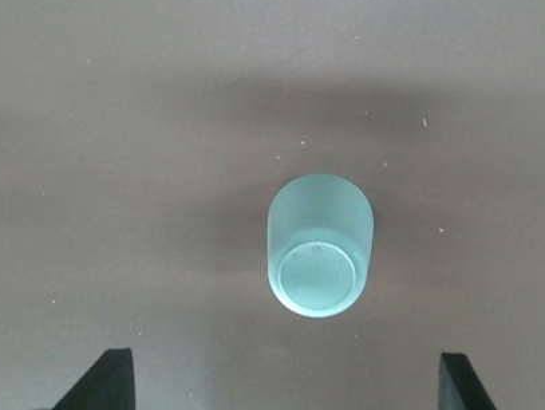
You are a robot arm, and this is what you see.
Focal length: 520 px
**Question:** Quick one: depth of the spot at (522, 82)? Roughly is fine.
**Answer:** 13 in.

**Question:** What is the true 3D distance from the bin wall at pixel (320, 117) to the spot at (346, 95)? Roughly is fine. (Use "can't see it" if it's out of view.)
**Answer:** can't see it

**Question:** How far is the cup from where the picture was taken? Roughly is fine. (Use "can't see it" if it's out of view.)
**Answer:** 11 in.

